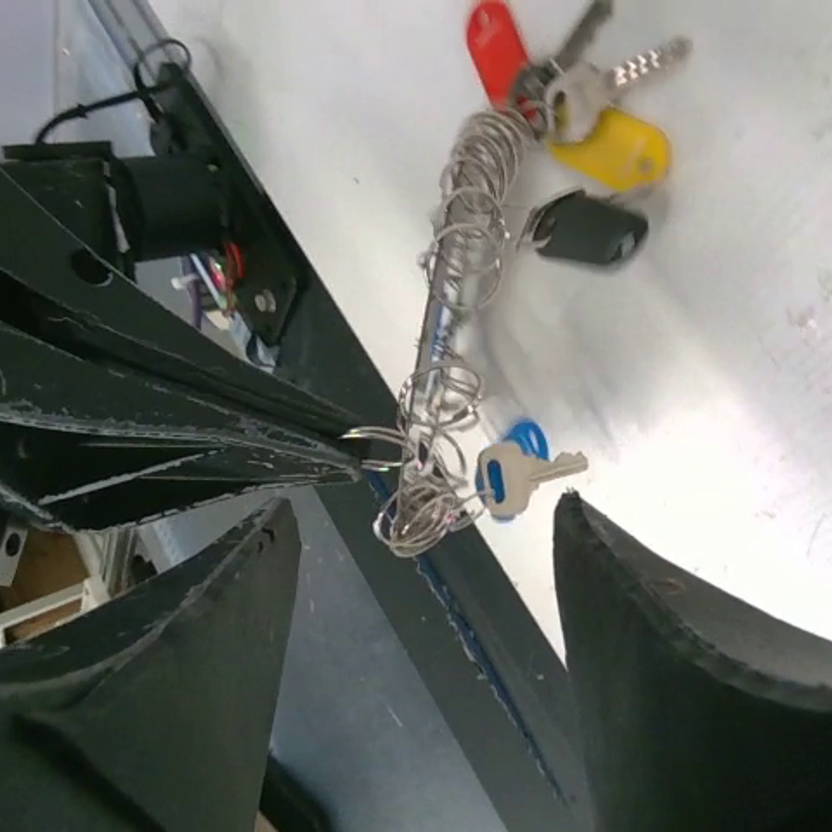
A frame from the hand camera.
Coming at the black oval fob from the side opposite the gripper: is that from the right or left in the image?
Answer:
right
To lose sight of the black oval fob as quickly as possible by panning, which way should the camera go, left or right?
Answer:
left
